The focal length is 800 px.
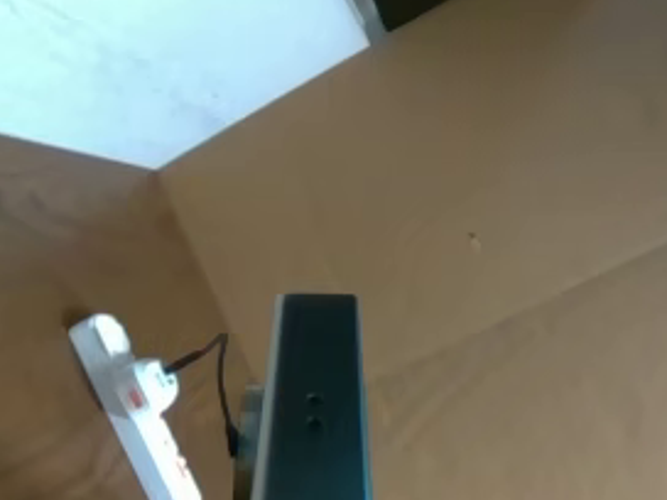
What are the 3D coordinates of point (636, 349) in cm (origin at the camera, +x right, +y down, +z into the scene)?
(38.0, 12.7, 102.0)

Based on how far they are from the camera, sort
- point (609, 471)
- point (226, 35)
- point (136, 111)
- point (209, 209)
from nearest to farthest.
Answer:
point (226, 35) < point (136, 111) < point (609, 471) < point (209, 209)

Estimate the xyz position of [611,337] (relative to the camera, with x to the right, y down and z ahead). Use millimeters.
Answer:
(352, 112, 1027)

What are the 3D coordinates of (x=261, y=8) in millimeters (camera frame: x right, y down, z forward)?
(-74, -239, 809)

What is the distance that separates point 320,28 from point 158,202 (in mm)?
355

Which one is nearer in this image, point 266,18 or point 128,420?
point 128,420

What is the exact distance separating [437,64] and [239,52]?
299 mm

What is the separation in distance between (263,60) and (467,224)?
340mm

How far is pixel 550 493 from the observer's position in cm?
104.6

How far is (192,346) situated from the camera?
1.00 metres

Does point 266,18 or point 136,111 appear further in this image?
point 136,111

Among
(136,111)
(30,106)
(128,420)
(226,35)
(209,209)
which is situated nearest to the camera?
(128,420)

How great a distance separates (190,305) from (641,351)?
0.58m

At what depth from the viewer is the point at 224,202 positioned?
1.15 meters

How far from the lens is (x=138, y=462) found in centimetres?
71.2

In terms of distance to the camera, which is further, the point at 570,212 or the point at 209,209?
the point at 209,209

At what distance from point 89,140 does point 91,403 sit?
365 millimetres

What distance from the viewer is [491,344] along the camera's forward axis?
41.82 inches

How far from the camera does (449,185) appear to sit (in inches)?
42.13

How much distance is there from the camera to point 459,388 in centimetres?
107.4

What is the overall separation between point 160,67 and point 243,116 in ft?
1.02

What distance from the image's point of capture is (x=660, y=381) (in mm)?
1014

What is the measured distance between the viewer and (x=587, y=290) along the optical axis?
3.386 ft
